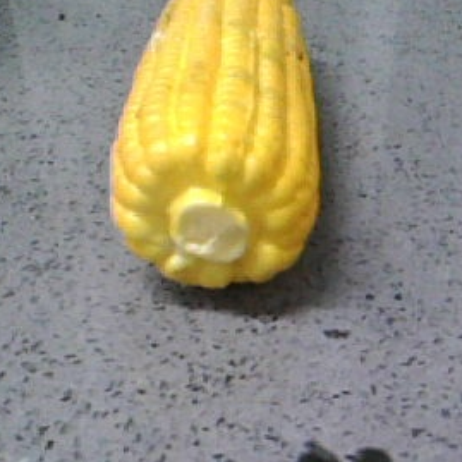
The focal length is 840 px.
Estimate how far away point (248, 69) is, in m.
0.209
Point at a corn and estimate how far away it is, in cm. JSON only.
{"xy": [213, 186], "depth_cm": 18.3}
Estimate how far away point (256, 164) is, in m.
0.185
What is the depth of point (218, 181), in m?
0.183
